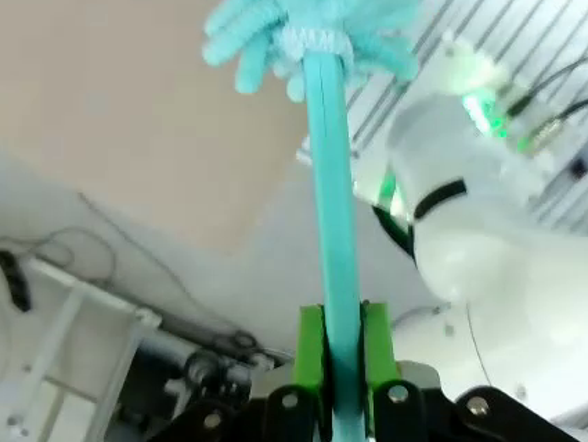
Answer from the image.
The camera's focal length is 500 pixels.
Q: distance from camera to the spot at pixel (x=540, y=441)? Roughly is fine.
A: Roughly 9 cm from the viewpoint.
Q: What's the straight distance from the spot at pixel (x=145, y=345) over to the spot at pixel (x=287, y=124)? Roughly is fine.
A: It comes to 160 cm.
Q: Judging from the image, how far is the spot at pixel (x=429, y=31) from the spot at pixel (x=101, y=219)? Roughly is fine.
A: roughly 148 cm
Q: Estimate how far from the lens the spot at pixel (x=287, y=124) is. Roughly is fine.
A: That's 47 cm.
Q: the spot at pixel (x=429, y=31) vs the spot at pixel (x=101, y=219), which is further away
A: The spot at pixel (x=101, y=219) is the more distant one.
